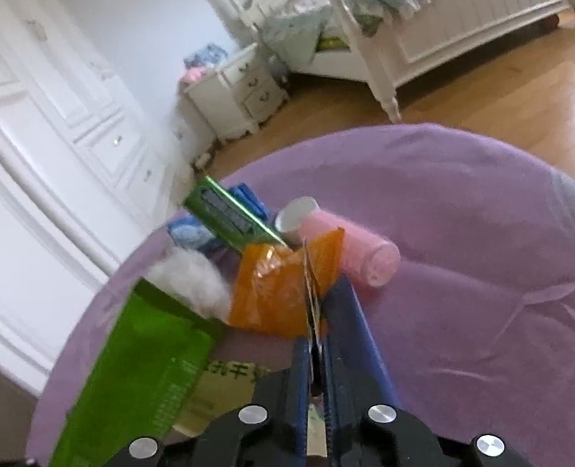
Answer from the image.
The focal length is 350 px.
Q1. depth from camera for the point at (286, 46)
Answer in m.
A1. 2.526 m

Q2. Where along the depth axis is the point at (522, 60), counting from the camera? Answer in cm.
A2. 147.2 cm

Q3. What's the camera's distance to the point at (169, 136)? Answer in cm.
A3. 256.6 cm

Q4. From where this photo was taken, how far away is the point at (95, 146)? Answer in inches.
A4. 48.0 in

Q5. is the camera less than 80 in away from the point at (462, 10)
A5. yes

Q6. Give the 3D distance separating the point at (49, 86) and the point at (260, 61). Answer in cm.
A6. 201.1 cm

